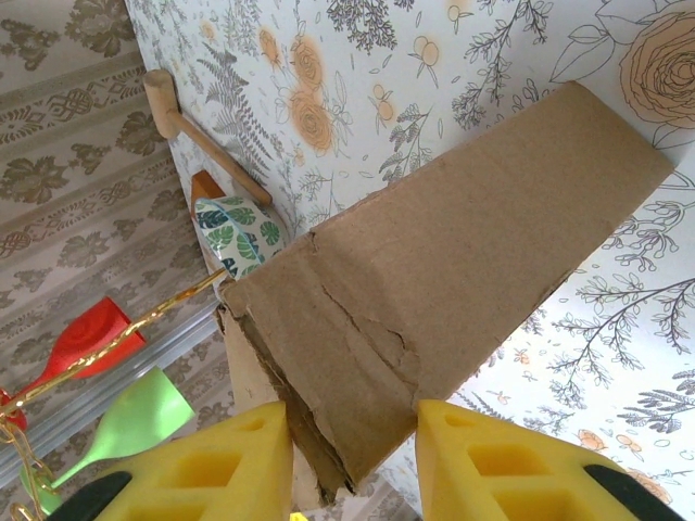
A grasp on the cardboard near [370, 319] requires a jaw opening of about 53 mm.
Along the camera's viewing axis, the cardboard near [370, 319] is 105 mm out.
